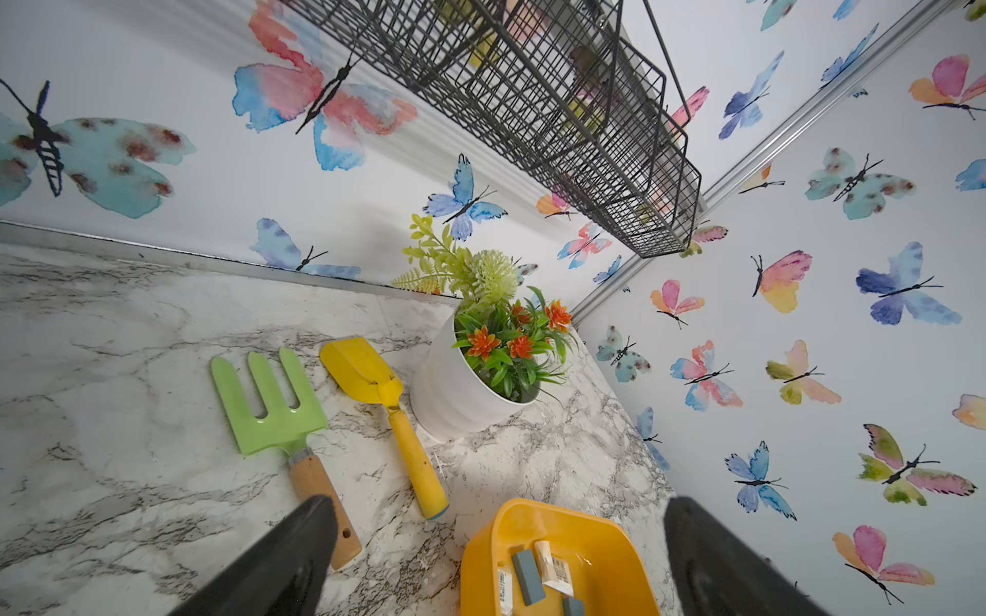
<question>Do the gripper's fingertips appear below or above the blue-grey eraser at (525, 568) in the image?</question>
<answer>above</answer>
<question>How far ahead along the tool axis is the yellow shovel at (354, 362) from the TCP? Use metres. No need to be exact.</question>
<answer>0.24 m</answer>
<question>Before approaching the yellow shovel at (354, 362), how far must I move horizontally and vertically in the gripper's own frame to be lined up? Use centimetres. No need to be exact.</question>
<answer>left by 15 cm, down by 12 cm</answer>
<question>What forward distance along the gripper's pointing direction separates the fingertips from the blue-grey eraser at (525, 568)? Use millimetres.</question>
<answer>154 mm</answer>
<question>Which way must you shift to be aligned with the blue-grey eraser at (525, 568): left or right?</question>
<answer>right</answer>
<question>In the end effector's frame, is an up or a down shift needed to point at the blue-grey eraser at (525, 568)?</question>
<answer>down</answer>
